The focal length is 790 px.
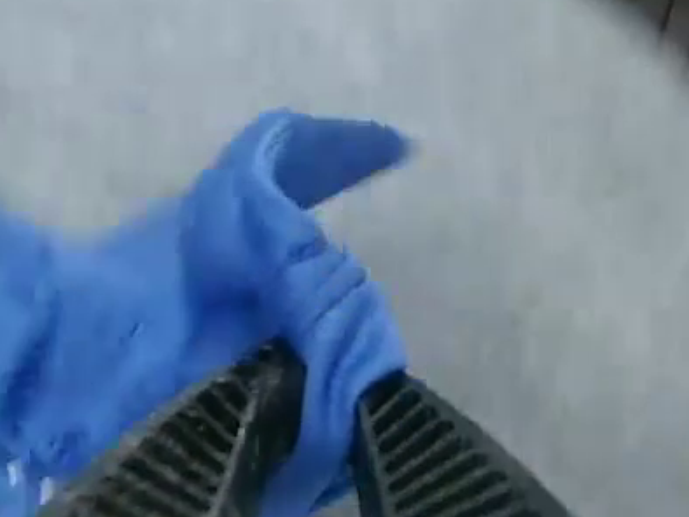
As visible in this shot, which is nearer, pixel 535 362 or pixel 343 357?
pixel 343 357

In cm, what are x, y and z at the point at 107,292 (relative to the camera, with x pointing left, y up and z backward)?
(7.5, -1.1, -25.5)

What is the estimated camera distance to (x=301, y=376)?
0.13m

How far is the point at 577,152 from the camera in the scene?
34.5 cm

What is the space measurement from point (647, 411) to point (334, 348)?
9.61 inches

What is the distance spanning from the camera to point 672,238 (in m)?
0.34

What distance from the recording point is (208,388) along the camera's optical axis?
0.12m

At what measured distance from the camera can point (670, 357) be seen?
332mm

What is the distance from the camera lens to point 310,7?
327 millimetres

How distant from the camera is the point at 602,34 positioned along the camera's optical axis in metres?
0.36

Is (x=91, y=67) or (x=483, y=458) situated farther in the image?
(x=91, y=67)

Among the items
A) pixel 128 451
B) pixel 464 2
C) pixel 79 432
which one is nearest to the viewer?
pixel 128 451

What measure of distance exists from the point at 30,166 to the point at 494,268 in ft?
0.60

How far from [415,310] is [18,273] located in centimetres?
14.5

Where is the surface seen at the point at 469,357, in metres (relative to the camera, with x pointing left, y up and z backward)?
(-0.050, -0.040, -0.316)

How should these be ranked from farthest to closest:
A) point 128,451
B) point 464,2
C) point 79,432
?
point 464,2 → point 79,432 → point 128,451

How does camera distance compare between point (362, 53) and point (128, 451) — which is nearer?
point (128, 451)

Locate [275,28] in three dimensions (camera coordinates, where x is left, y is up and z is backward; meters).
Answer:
(0.028, 0.093, -0.322)

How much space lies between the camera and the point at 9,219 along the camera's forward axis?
27.8 centimetres

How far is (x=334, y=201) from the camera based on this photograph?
31.9cm

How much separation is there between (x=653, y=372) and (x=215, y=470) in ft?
0.89

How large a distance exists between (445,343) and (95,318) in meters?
0.14
